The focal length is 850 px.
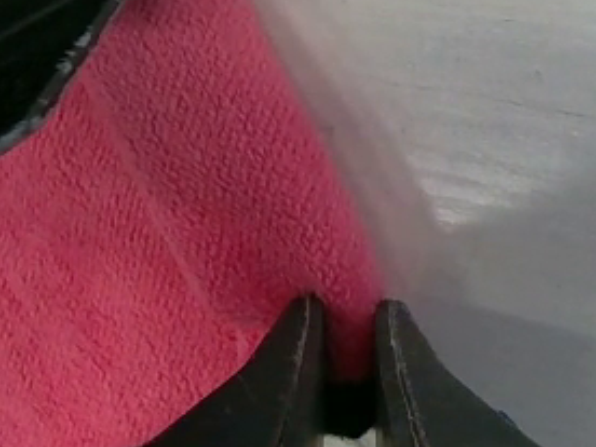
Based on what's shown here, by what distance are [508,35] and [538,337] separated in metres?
0.05

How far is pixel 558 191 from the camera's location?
139 millimetres

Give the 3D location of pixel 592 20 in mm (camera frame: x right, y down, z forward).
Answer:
(47, -32, 131)

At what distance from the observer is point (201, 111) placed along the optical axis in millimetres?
151

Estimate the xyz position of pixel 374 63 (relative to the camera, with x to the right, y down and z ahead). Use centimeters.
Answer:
(1.4, -2.9, 15.1)

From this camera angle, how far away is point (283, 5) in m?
0.16

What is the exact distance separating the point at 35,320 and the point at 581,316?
0.11 meters

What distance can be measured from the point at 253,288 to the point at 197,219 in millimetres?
16

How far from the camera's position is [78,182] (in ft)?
0.56

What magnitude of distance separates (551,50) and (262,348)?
67 mm

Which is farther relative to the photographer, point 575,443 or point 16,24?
point 575,443

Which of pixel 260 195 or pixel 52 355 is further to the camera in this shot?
pixel 52 355

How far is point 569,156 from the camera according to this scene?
0.14 meters

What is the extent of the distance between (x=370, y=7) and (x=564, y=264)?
0.06 metres

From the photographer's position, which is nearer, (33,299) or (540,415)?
(540,415)

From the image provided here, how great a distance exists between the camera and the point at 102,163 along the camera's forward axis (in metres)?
0.17

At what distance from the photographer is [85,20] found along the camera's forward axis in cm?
12.2

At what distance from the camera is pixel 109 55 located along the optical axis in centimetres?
16.1

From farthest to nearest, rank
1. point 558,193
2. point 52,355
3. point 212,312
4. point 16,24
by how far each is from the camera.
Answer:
point 52,355 > point 212,312 > point 558,193 > point 16,24

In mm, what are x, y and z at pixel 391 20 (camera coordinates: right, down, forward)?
(17, -36, 148)

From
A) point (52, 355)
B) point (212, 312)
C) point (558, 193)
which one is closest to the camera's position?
point (558, 193)

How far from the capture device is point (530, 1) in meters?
0.14

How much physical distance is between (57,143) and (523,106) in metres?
0.09
